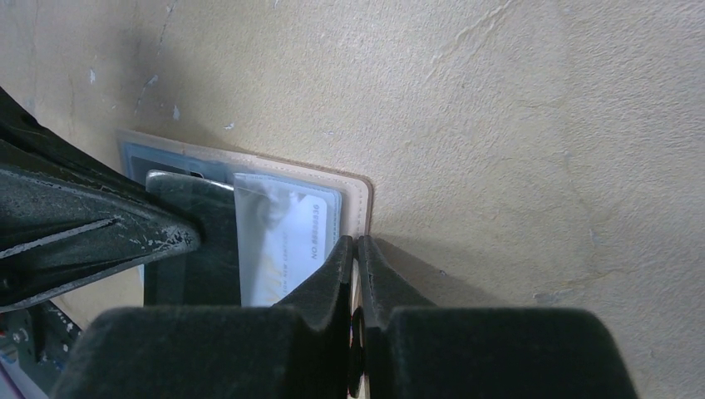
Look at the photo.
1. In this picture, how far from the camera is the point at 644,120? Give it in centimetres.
10.0cm
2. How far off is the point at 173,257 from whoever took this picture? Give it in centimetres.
19.2cm
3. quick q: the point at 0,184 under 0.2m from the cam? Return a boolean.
true
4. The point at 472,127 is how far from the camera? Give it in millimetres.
121mm
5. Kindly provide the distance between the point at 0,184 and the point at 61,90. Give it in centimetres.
12.6cm
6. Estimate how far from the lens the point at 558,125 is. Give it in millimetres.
110mm
